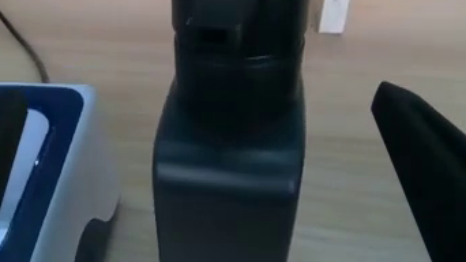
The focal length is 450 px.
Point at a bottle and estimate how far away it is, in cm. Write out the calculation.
Pixel: (229, 193)
Edge pixels: (156, 137), (305, 144)
Span in pixels = sqrt((305 - 156)**2 + (144 - 137)**2) = 149 px
Actual span ~ 3.5 cm
Depth = focal length * actual span / span in pixels = 450 * 3.5 / 149 = 10.6 cm
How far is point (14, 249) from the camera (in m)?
0.132
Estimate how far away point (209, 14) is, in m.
0.089
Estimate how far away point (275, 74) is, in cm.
9.8
